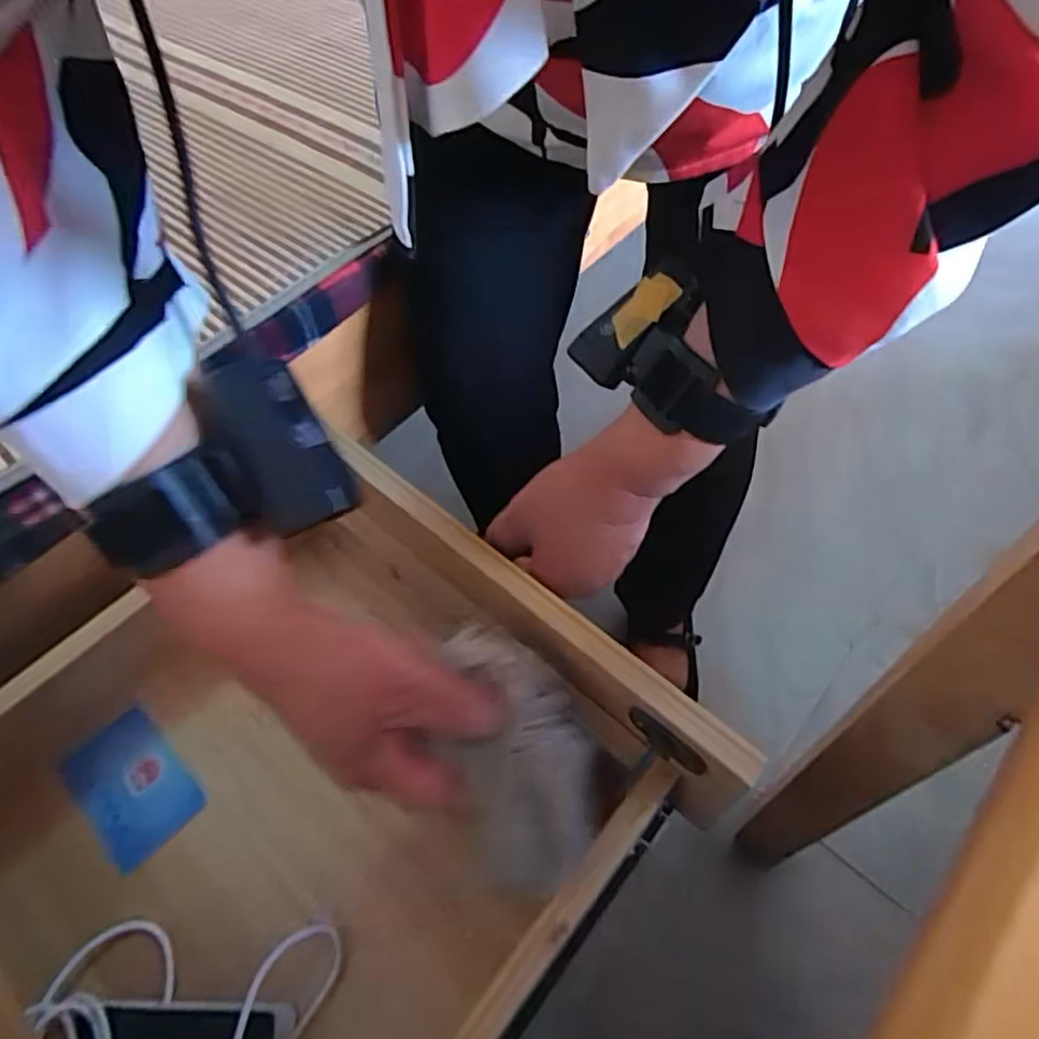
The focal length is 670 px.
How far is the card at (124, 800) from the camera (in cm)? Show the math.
Edges: (91, 735), (168, 841)
True size ≈ 7.9 cm
Apparent size = √((168 - 91)² + (841 - 735)²) = 131 px
Distance = focal length · true size / apparent size = 670 · 7.9 / 131 = 40.4 cm
